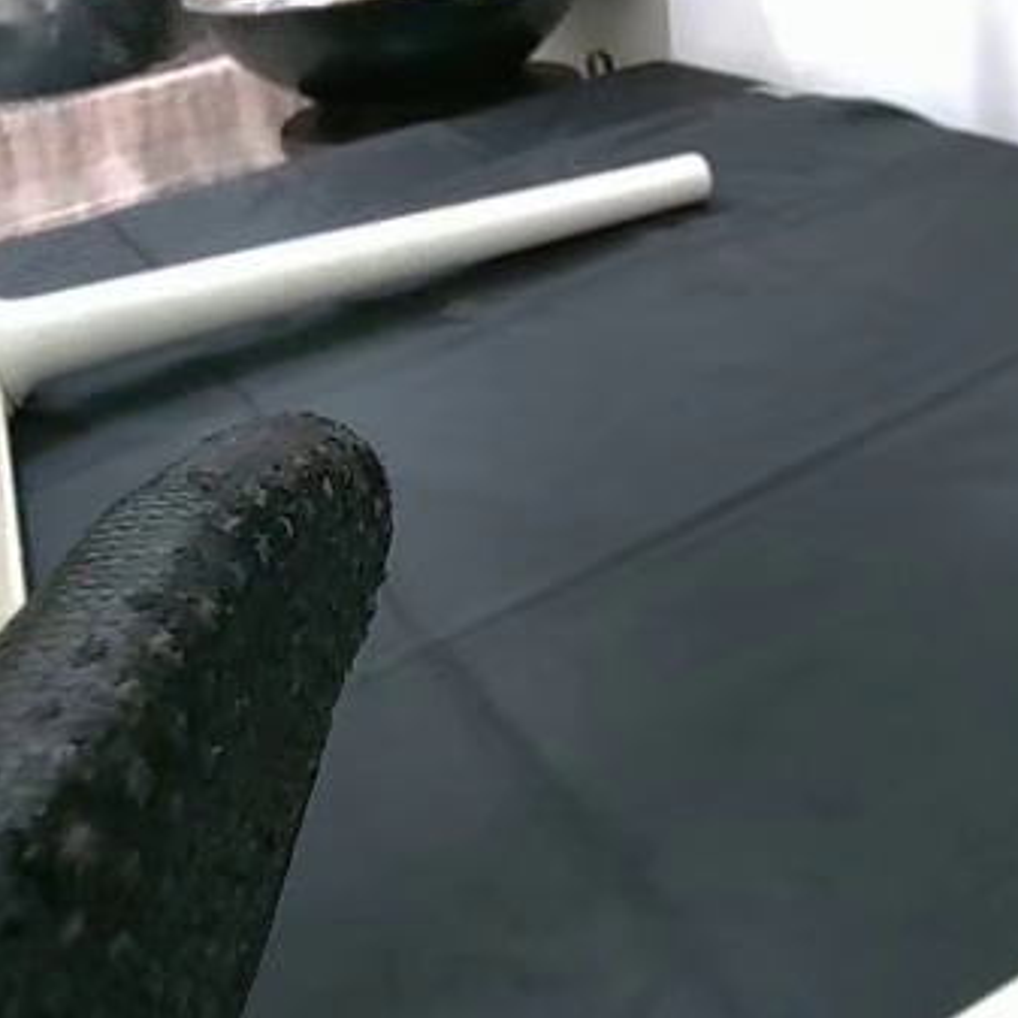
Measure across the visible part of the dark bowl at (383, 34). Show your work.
Actual size ≈ 28.6 cm
Opposite edges: (220, 40), (555, 28)
Size in the image = √((555 − 220)² + (40 − 28)²) = 335 px
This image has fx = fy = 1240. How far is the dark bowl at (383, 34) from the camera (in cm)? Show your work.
Depth = focal length × actual size / size in the image = 1240 × 28.6 / 335 = 105.9 cm
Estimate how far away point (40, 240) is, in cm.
80.5
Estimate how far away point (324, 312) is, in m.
0.620
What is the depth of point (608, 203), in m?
0.672
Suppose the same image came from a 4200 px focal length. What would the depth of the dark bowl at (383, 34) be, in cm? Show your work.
Depth = focal length × actual size / size in the image = 4200 × 28.6 / 335 = 358.6 cm
